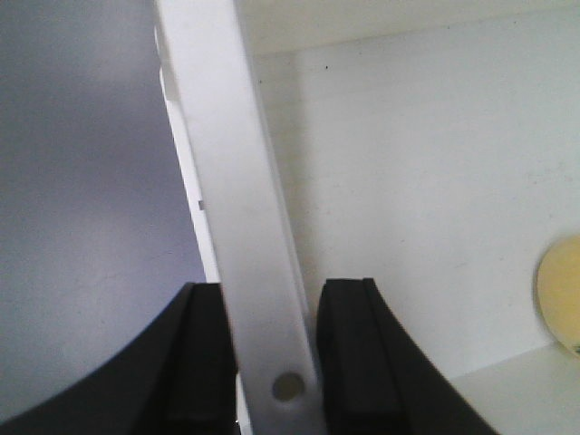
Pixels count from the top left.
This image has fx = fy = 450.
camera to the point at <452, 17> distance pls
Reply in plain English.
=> Approximately 33.8 cm.
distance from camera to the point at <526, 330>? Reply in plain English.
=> I'd estimate 34.8 cm.
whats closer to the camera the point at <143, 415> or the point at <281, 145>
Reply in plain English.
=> The point at <143, 415>, by the look of it.
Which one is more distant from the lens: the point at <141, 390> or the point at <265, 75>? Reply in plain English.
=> the point at <265, 75>
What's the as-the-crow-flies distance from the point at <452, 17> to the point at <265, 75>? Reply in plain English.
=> roughly 14.8 cm
